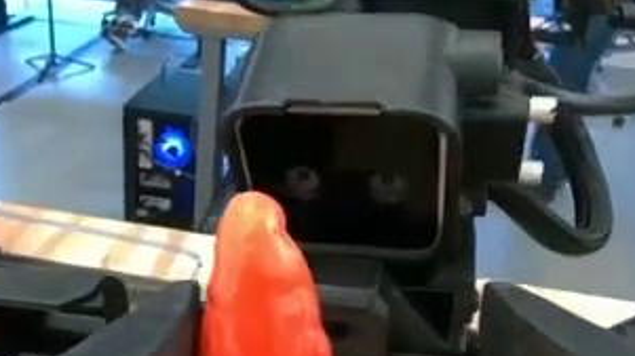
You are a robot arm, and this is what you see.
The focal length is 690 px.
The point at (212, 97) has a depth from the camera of 183 cm.
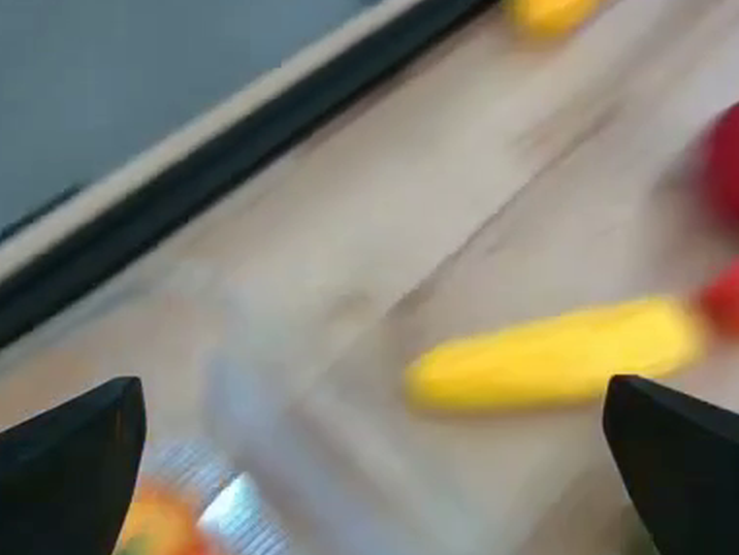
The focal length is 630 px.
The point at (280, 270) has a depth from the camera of 29 cm.
